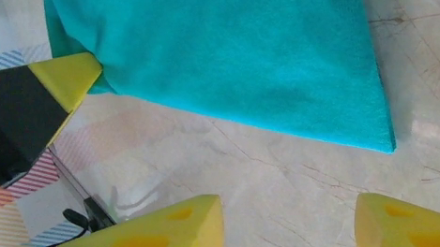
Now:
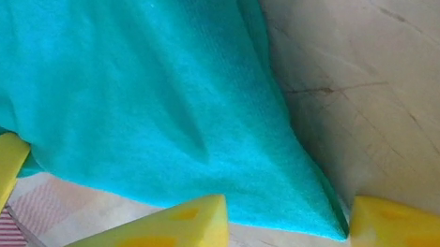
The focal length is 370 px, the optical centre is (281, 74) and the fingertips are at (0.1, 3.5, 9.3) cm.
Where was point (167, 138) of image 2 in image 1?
[256, 47]
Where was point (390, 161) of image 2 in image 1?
out of view
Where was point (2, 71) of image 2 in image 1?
out of view
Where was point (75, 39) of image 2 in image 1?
out of view
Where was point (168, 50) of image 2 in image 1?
out of view
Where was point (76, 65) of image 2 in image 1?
out of view
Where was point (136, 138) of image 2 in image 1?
[224, 49]
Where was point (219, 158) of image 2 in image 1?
[299, 66]
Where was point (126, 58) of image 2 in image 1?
out of view
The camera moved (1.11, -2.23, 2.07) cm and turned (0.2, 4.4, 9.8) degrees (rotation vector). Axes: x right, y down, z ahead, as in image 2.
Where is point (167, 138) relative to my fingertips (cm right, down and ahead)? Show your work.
In image 1: (256, 47)
Lens distortion: small
Without the rotation = (256, 47) rotated by (-0.2, -4.4, -9.8) degrees = (223, 55)
Parallax in y = 55 − 138 = -83 px
Pixels from centre = 55 − 74 = -19 px
Depth = (focal length × move down − pixels from centre × move ahead) ÷ parallax = (370 × (-2.23) − (-19) × 2.07) ÷ (-83) = (-825.1 − (-39.33)) ÷ (-83) = -785.77 ÷ (-83) = 9.5 cm
Right of the camera = (x − centre x) × depth ÷ focal length = (167 − 281) × 9.5 ÷ 370 = -2.9 cm
Down from the camera = (y − centre y) × depth ÷ focal length = (138 − 74) × 9.5 ÷ 370 = 1.6 cm
From the fingertips = (right, down, depth) − fingertips = (-2.9, 1.6, 9.5) − (0.1, 3.5, 9.3) = (-3.0, -1.9, 0.2) cm
Would closing now pinch that exact spot? maybe
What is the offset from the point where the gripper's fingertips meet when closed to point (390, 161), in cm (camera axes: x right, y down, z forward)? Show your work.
In image 1: out of view, so can't triangulate
Estimated depth ≈ 7.9 cm
Right of the camera = (x − centre x) × depth ÷ focal length = (390 − 281) × 7.9 ÷ 370 = 2.3 cm
Down from the camera = (y − centre y) × depth ÷ focal length = (161 − 74) × 7.9 ÷ 370 = 1.9 cm
From the fingertips = (right, down, depth) − fingertips = (2.3, 1.9, 7.9) − (0.1, 3.5, 9.3) = (2.2, -1.6, -1.4) cm
Would closing now pinch that exact spot? no
